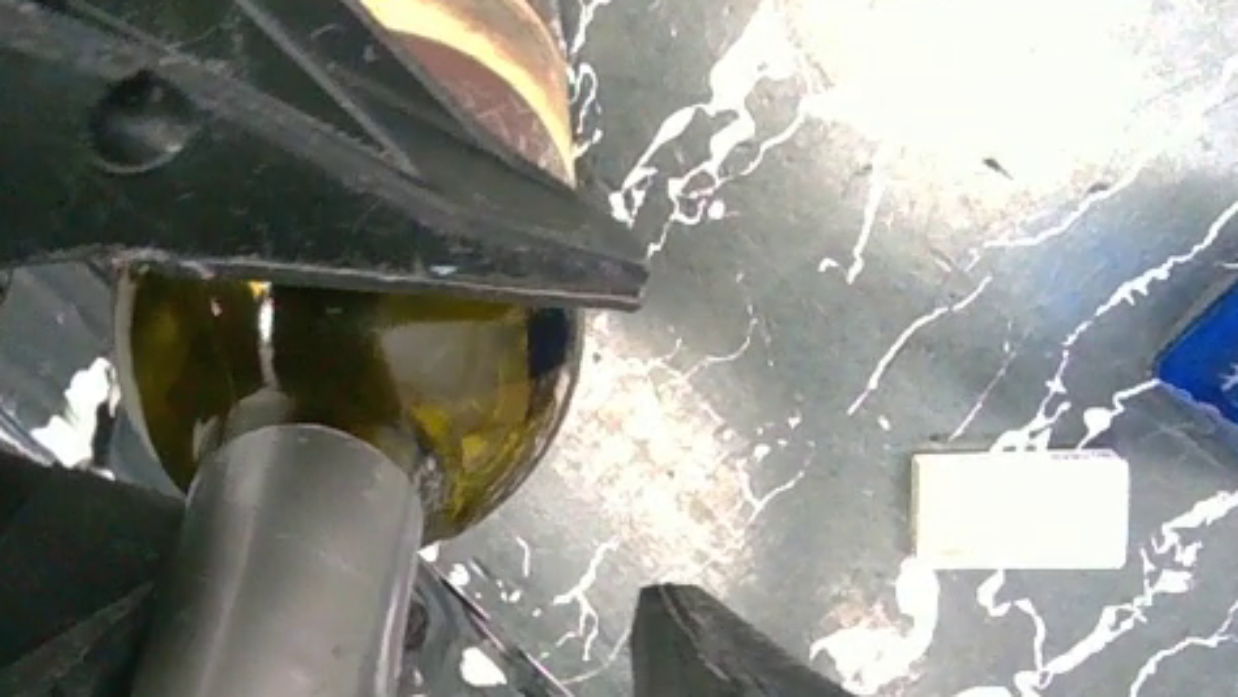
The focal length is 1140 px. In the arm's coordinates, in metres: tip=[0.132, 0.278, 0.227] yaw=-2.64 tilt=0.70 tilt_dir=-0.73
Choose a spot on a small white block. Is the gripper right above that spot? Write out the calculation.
Small white block: pixel (1014, 512)
Spot straight below the gripper: (415, 607)
Error right in the image ≈ 0.111 m
Error up in the image ≈ -0.032 m (as if seen from straight overhead; perspective puts the point's pixel above the landing spot)
Image right, in the arm's axes = (cos(yaw), sin(yaw)) = (cos(-2.64), sin(-2.64)) = (-0.877, -0.481)
Image up, in the arm's axes = (-sin(yaw), cos(yaw)) = (0.481, -0.877)
Move = error right · image right + error up · image up = 0.111 · (-0.877, -0.481) + (-0.032) · (0.481, -0.877) = (-0.113, -0.025) m
Goal = tip + move = (0.132, 0.278) + (-0.113, -0.025) = (0.019, 0.253) m
Distance to move = √((-0.113)² + (-0.025)²) = 0.116 m
Lined up (within 0.02 m)? 0.116 ≥ 0.02, so no
